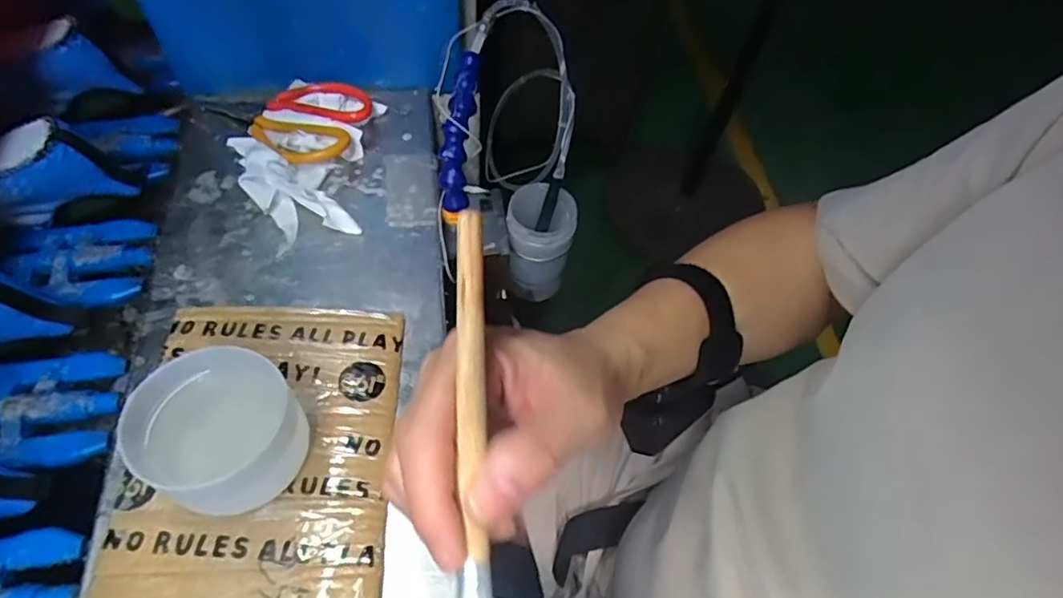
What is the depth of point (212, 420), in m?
0.358
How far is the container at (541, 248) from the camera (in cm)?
67.2
